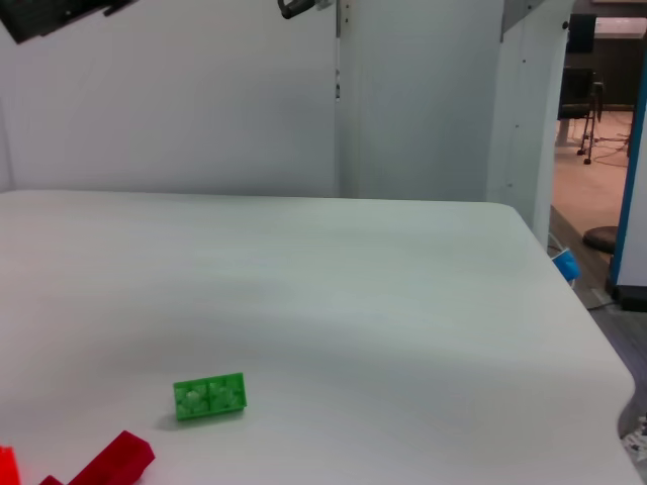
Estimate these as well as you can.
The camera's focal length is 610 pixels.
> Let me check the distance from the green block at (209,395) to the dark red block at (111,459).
Close to 5.7 centimetres.
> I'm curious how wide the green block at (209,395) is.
About 1.7 centimetres across.
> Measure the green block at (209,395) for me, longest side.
close to 3.1 centimetres
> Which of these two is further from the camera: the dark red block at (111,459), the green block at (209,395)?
The green block is farther.
